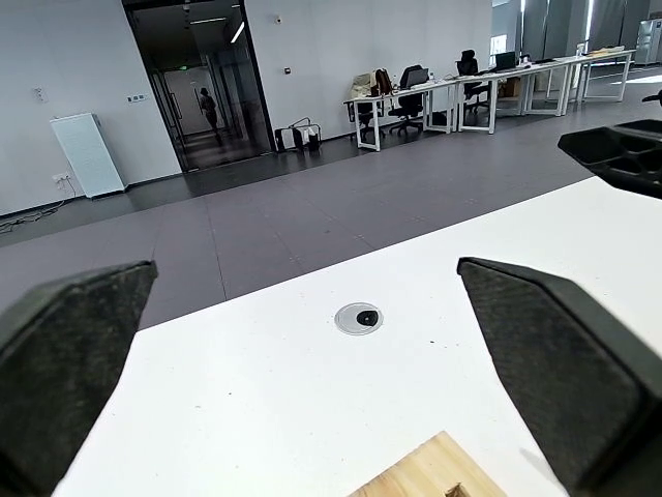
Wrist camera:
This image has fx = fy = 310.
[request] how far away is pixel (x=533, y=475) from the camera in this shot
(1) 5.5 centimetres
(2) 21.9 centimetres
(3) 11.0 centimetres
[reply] 2
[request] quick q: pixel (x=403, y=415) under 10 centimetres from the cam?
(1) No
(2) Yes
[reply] 1
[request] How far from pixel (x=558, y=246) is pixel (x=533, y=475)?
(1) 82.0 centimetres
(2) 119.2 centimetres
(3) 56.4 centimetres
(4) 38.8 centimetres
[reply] 4
